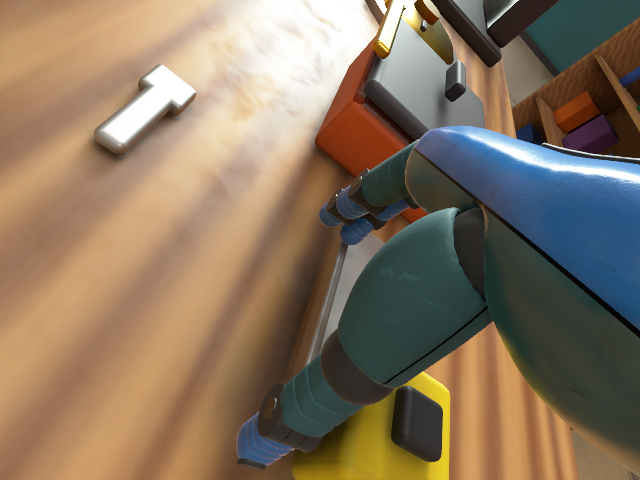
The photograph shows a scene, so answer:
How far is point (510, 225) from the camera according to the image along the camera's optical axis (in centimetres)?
7.0

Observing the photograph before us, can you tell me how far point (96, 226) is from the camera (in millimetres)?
166

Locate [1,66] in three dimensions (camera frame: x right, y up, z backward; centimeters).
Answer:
(-14.3, 7.8, -17.2)

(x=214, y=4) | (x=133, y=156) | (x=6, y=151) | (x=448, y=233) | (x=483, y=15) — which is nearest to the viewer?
(x=448, y=233)

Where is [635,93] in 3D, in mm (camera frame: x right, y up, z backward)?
(1995, 926, -2424)

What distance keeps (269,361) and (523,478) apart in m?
0.211

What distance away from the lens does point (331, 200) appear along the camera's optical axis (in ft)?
0.649

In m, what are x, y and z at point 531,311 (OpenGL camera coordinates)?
(0.035, -0.012, -0.063)

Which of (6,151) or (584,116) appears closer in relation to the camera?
(6,151)

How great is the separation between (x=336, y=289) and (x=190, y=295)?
0.074 m

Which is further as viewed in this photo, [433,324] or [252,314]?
[252,314]

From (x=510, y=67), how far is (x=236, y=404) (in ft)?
13.439

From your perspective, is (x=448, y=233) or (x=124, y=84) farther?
(x=124, y=84)

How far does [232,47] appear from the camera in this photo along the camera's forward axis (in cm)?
28.1

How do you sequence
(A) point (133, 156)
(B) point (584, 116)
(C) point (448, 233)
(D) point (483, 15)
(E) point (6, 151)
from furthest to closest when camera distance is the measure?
(B) point (584, 116) → (D) point (483, 15) → (A) point (133, 156) → (E) point (6, 151) → (C) point (448, 233)

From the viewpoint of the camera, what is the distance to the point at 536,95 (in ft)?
8.446

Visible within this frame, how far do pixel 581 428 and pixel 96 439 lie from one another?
146 mm

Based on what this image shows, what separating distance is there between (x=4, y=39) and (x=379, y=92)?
19.6 cm

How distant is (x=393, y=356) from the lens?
91 millimetres

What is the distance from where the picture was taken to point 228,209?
213 millimetres

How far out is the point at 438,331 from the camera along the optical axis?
0.085 metres

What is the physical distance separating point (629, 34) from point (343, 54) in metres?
2.735

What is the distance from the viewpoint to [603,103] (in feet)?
8.233
